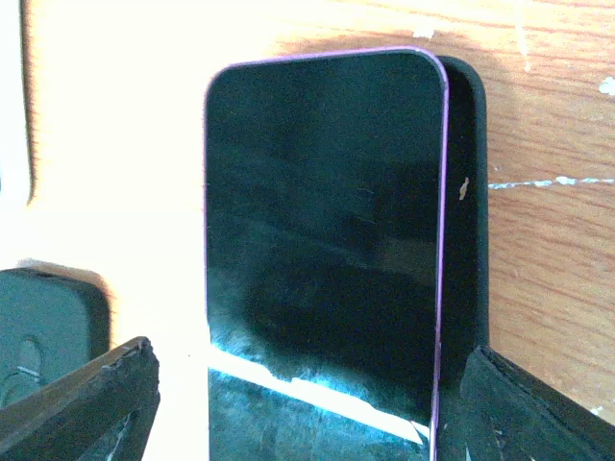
- required lateral move for the phone case near (466, 192): right
- gripper approach offset of the phone case near (466, 192): 0.7 in
